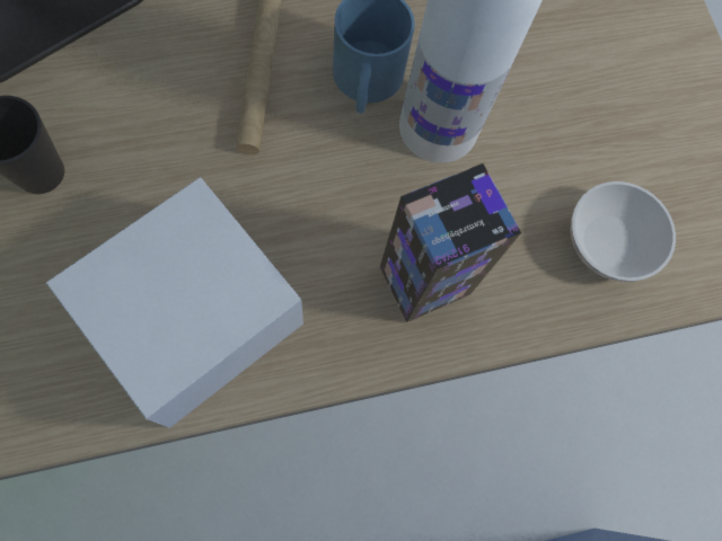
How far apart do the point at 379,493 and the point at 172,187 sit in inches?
40.02

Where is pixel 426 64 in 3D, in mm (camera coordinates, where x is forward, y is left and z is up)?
(604, -58, 182)

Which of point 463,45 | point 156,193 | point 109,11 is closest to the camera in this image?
point 463,45

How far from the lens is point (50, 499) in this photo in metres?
1.47

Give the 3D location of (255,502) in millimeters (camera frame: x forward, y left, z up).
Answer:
(1493, 231, -507)

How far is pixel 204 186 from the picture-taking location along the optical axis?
615 mm

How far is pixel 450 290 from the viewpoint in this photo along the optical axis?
625 millimetres

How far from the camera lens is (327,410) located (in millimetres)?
1561

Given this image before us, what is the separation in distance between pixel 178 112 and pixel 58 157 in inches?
5.26

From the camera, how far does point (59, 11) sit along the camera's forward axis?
759 millimetres

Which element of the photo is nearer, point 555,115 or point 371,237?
point 371,237

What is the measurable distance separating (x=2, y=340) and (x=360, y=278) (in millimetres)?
352

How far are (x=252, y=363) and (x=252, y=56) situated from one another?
1.093 feet

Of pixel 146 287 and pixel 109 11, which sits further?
pixel 109 11

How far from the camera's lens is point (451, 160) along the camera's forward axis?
2.439 feet

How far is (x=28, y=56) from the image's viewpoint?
2.426ft

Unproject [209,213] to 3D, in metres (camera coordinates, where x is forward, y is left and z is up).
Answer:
(0.607, 0.135, 0.051)

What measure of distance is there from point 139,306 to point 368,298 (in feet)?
0.74

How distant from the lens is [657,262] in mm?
699

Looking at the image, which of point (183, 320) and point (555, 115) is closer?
point (183, 320)

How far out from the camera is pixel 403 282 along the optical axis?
0.63 metres

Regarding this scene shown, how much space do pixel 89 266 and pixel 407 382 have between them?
0.31 metres

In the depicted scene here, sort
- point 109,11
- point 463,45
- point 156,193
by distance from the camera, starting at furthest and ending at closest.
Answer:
1. point 109,11
2. point 156,193
3. point 463,45
